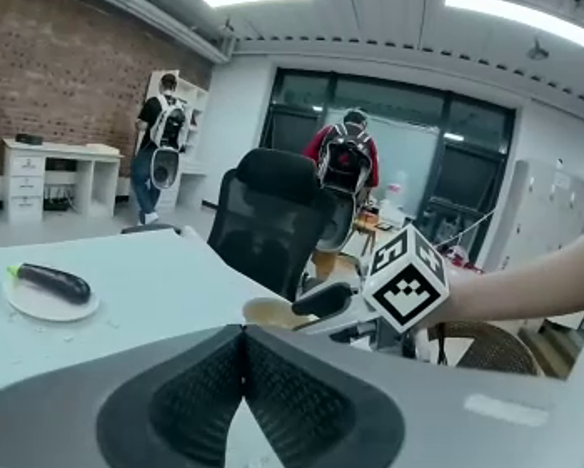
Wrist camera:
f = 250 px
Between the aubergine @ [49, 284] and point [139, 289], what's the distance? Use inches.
6.4 inches

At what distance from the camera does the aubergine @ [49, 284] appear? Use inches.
11.3 inches

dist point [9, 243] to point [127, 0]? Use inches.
106.9 inches

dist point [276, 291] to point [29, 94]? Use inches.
115.5 inches

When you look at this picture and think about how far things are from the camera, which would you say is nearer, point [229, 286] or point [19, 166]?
point [229, 286]

